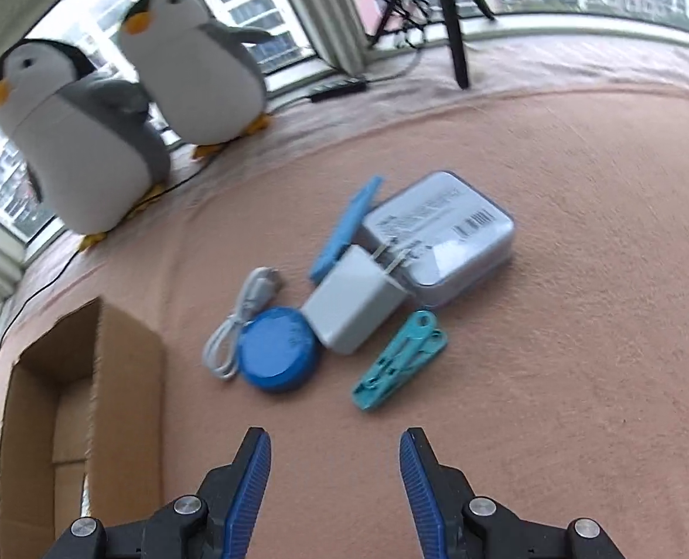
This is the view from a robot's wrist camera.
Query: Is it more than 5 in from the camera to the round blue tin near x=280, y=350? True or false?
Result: True.
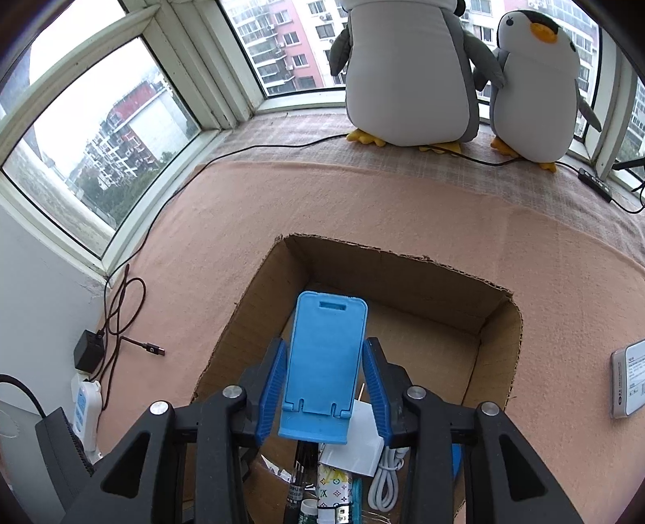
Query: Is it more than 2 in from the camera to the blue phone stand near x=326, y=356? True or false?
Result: True.
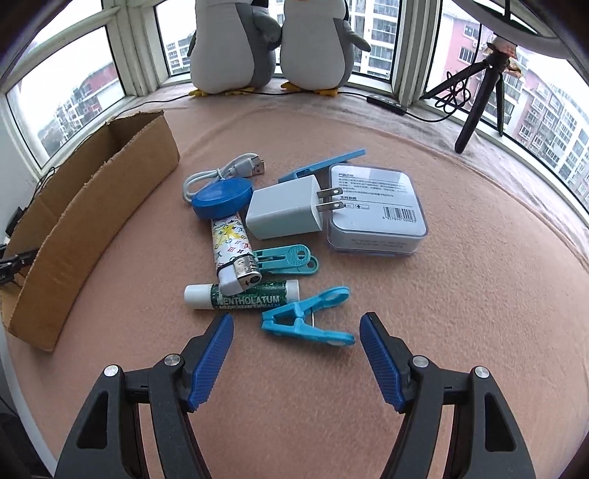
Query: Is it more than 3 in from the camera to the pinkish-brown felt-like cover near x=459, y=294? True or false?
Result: True.
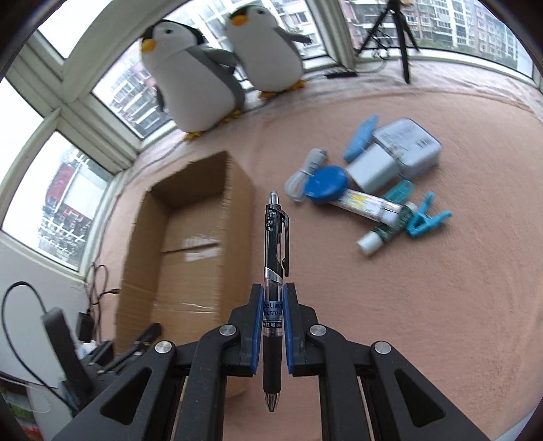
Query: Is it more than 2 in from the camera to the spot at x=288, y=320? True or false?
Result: True.
